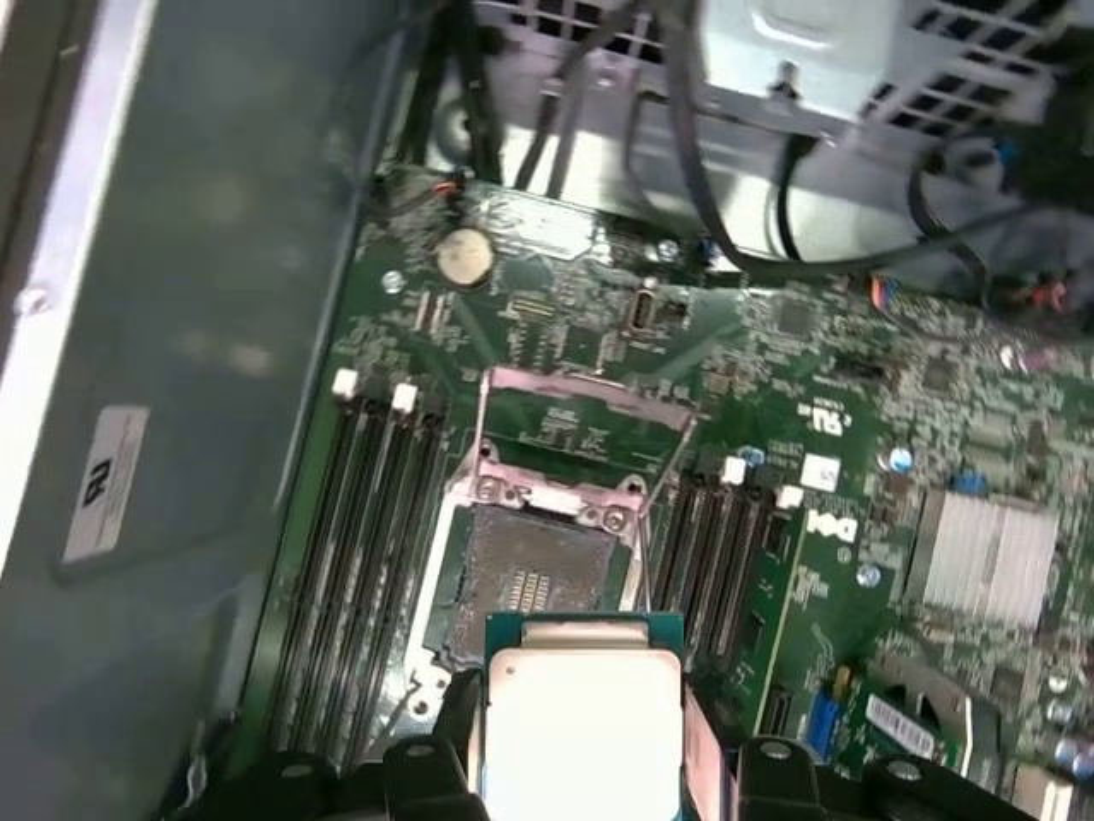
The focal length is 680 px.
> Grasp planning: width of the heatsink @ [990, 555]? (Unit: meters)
Close to 0.044 meters.
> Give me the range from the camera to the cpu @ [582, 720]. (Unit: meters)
0.144 meters.
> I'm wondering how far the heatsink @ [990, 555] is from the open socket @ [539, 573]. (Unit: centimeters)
I get 16.1 centimeters.
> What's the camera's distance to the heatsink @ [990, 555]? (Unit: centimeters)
Roughly 23.9 centimeters.
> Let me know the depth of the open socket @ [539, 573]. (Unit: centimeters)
Somewhere near 24.3 centimeters.
